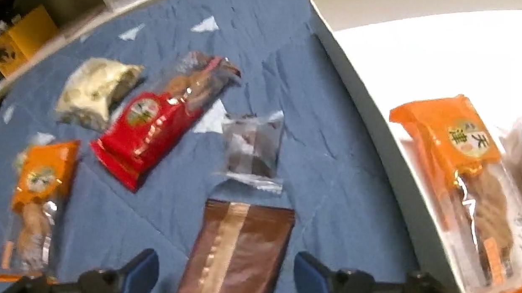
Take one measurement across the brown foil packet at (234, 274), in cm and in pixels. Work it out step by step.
Physical size ≈ 4.5 cm
Endpoints: (188, 260), (273, 287)
Size in the image = sqrt((273 - 188)^2 + (287 - 260)^2) = 89 px
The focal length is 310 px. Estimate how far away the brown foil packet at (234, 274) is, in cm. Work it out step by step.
Depth = focal length * physical size / size in the image = 310 * 4.5 / 89 = 15.7 cm
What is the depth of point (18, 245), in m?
0.19
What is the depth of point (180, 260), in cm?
18.2
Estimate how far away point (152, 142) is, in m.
0.22
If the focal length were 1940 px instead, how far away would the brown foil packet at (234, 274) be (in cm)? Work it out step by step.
Depth = focal length * physical size / size in the image = 1940 * 4.5 / 89 = 98.1 cm
